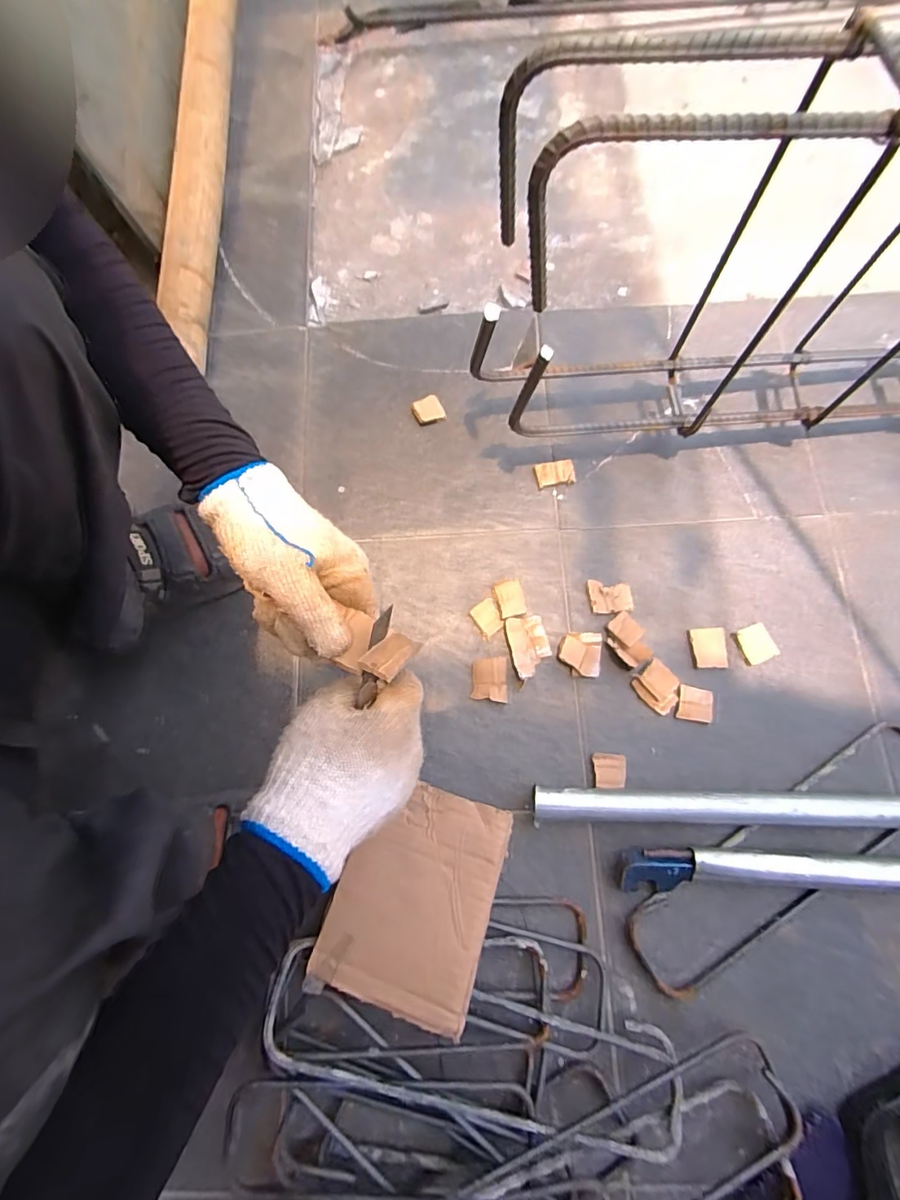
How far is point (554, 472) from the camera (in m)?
0.572
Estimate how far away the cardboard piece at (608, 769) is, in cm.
49.6
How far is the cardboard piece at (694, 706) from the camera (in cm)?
50.9
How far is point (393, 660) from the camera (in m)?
0.310
